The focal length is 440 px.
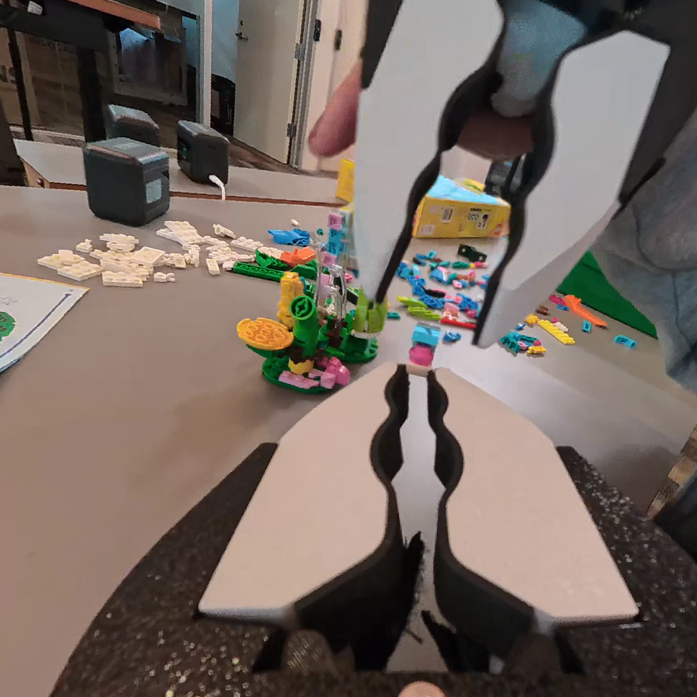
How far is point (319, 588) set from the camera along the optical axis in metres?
0.064

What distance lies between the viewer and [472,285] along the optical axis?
556 mm

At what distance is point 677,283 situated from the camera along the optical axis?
0.261 meters

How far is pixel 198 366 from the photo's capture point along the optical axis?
0.289 metres

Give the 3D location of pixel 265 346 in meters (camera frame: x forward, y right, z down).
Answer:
(0.264, -0.044, 0.001)

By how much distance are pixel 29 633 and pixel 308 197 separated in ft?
2.256

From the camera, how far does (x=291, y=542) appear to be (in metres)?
0.072

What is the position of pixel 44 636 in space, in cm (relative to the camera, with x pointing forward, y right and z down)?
(14.5, -9.4, 9.1)

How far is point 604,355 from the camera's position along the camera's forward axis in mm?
457

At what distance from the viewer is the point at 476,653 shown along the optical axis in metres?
0.153

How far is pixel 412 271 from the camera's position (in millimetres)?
533

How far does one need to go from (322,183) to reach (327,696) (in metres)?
0.884

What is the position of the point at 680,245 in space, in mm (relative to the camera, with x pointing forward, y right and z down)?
(233, 189, -59)

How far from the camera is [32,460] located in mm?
207
